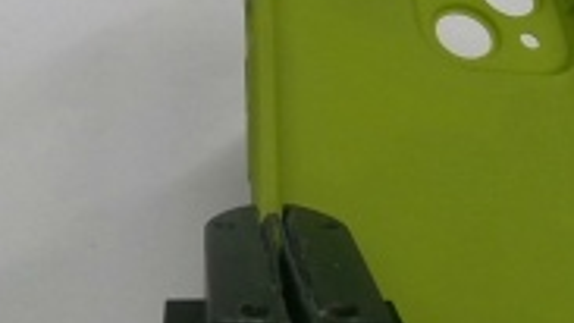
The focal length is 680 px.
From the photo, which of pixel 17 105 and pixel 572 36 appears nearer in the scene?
pixel 572 36

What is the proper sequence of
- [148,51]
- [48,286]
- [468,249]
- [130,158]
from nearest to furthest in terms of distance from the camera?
1. [468,249]
2. [48,286]
3. [130,158]
4. [148,51]

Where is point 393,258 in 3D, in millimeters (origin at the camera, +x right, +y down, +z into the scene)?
(16, 15, 104)

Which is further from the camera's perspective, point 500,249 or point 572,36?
point 572,36

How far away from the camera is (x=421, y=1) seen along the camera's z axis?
0.481 ft

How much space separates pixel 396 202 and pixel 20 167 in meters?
0.113

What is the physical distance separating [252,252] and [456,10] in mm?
84

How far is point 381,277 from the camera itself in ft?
0.335

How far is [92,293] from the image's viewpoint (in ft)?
0.532

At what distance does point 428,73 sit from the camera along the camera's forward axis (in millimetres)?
132

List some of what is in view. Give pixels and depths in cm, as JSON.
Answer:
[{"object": "case", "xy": [494, 211], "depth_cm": 11.3}]

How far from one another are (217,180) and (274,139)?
0.085 m

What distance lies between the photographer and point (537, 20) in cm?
15.0

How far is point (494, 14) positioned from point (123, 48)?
11.0 centimetres

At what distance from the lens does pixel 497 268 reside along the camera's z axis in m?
0.106

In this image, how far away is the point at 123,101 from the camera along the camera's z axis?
19.7cm

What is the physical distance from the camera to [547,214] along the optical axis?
11.5 cm

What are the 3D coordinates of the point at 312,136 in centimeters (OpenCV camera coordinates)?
(0.4, -0.4, 11.5)
